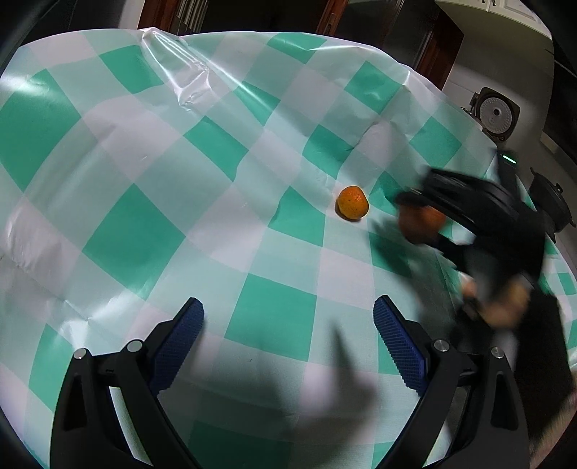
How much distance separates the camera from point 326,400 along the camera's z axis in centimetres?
11.3

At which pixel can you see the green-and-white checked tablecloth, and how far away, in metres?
[179, 172], 0.136 metres

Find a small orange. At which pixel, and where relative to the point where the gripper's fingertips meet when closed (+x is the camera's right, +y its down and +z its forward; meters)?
(352,207), offset (0.072, -0.071, 0.117)

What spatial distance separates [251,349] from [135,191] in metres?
0.124

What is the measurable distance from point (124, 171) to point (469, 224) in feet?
0.814

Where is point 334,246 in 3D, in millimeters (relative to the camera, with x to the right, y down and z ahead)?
(45, 7, 222)

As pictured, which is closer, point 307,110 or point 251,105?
point 251,105

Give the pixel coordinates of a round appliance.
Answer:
(496, 115)

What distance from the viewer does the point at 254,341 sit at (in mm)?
132

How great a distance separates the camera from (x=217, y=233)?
171mm

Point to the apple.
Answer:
(419,223)

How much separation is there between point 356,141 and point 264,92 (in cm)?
13.3

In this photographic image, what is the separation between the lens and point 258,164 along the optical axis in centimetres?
20.8

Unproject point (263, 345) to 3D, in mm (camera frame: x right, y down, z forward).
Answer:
(-17, 68, 131)

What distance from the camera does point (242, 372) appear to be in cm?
11.4

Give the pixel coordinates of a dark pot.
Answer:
(552, 206)

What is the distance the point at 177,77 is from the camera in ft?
0.490

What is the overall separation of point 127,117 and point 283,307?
0.174m

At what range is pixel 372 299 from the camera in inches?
7.32

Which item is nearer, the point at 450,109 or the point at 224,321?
the point at 224,321

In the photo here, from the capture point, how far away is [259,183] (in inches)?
8.18

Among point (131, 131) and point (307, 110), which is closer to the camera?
point (131, 131)
